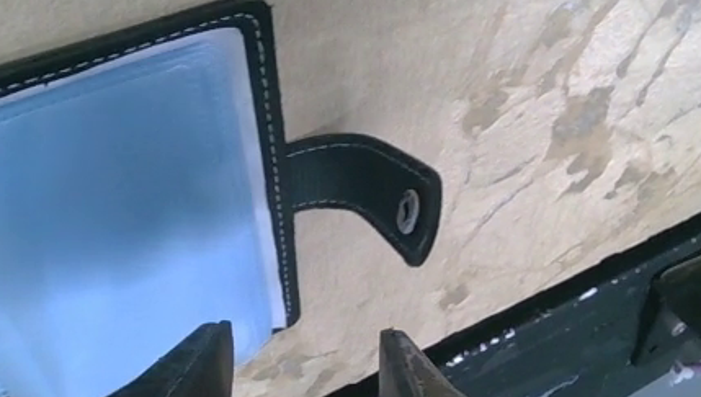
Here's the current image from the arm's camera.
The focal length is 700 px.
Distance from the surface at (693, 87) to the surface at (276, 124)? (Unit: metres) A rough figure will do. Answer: Just about 0.17 m.
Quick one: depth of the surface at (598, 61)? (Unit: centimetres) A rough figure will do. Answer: Roughly 22 cm from the viewpoint.
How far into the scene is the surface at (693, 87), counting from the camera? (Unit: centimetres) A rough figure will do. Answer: Roughly 25 cm.
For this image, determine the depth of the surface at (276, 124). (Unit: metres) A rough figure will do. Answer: Around 0.16 m.
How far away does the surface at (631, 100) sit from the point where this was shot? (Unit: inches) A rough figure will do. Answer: Maybe 9 in.
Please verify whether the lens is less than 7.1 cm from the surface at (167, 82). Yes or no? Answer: no
